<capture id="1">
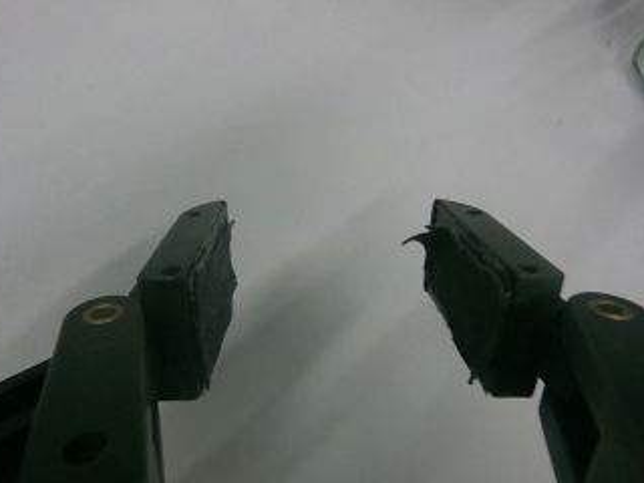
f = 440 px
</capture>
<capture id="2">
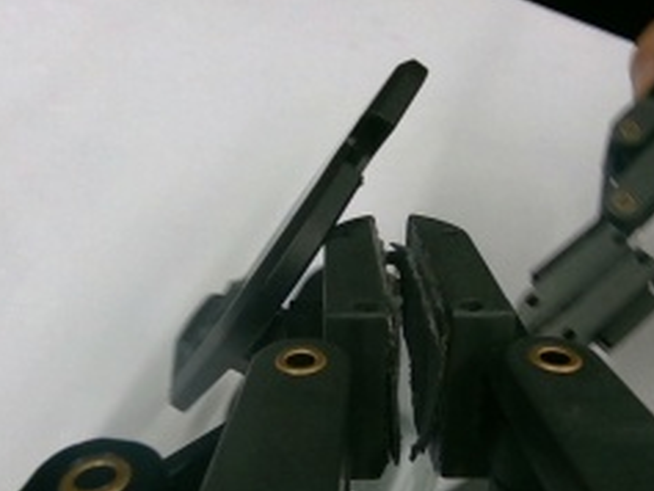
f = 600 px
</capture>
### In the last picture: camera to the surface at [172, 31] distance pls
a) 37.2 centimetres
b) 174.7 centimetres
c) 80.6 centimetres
a

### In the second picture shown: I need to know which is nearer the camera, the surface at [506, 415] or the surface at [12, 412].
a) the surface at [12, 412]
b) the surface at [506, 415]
b

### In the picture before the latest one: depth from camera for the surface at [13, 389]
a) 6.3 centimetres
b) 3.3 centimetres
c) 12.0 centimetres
a

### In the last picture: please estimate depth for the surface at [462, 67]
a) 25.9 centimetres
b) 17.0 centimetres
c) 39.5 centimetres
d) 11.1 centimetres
c

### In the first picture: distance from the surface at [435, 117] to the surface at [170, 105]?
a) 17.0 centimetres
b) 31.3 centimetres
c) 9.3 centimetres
c

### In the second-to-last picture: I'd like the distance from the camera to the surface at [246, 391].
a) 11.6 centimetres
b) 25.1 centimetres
a

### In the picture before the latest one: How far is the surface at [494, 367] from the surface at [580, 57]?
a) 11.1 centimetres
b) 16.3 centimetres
b

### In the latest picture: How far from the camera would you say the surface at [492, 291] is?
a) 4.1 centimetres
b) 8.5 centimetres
b

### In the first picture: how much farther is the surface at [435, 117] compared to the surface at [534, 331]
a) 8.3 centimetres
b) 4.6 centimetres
a

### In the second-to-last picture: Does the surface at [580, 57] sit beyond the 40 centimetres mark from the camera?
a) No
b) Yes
a

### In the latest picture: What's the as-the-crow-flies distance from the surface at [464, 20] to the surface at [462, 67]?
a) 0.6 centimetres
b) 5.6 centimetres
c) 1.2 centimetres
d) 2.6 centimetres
b

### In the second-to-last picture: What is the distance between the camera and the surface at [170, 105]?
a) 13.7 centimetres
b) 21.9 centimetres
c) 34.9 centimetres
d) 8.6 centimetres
a

